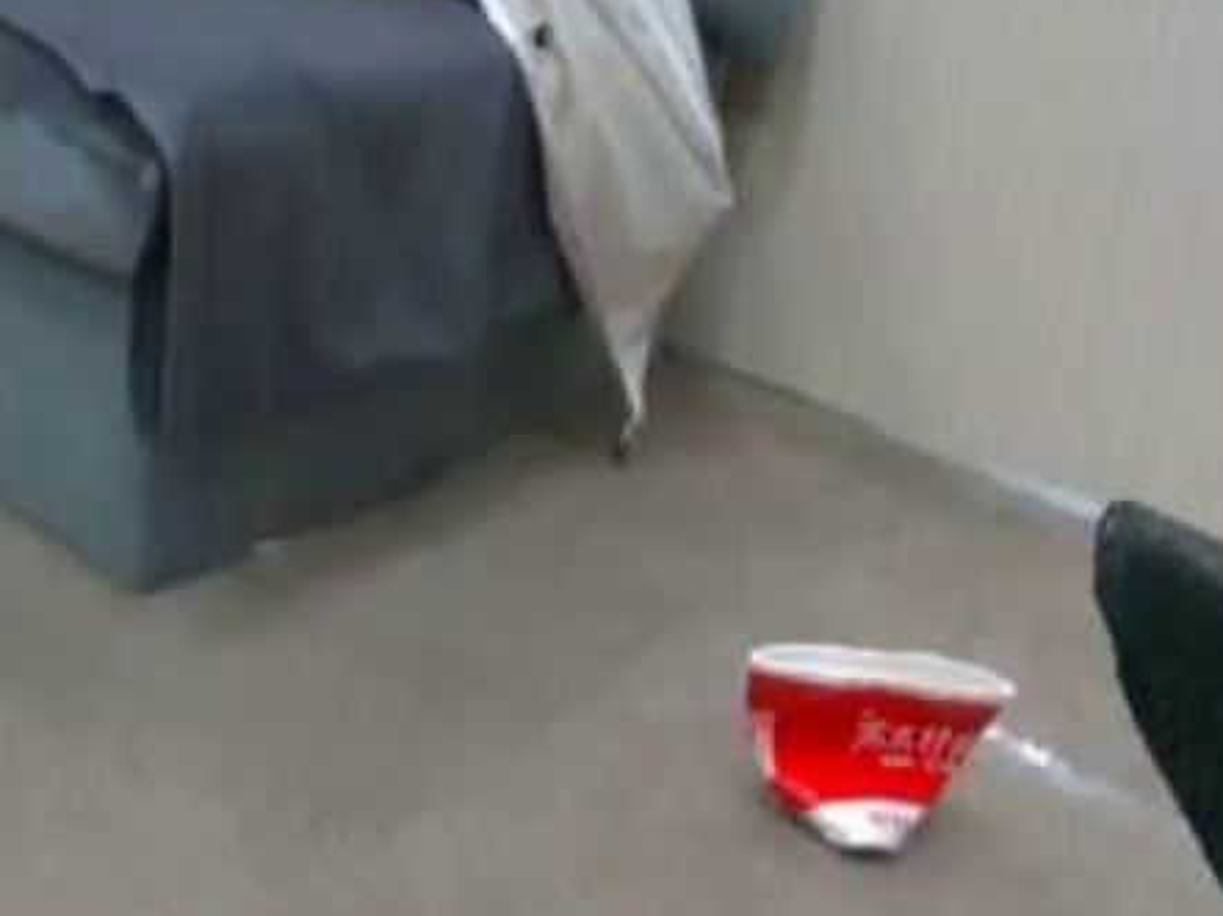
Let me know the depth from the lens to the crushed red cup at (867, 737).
768 millimeters
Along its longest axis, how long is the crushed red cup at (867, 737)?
122 millimeters
